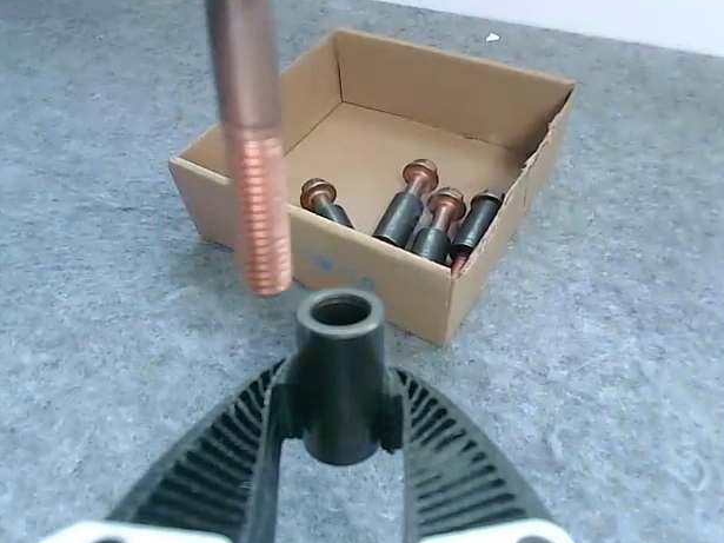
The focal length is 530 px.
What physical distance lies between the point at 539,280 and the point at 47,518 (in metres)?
0.229

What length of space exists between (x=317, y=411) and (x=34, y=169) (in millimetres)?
322

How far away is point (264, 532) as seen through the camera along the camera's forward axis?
8.4 cm

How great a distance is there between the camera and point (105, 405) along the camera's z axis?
9.07 inches

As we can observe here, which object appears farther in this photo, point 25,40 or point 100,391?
point 25,40

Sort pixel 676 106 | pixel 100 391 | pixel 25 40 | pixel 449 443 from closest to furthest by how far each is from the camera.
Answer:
pixel 449 443 < pixel 100 391 < pixel 676 106 < pixel 25 40

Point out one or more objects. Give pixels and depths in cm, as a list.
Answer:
- short black sleeve [339,344]: 10.4 cm
- cardboard box [369,278]: 22.8 cm

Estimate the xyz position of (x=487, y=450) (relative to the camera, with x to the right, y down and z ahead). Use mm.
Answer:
(22, 32, 94)

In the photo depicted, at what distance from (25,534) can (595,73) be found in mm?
410

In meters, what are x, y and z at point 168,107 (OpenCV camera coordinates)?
(-0.138, -0.117, 0.383)

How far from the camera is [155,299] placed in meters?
0.266

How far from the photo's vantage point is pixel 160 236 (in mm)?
296

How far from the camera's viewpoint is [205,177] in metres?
0.246

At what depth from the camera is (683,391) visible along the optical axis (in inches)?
8.43

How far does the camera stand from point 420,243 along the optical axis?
0.834 feet

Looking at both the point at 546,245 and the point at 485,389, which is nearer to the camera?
the point at 485,389

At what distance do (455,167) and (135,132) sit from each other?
0.218 m

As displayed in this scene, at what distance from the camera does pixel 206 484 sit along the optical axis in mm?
86
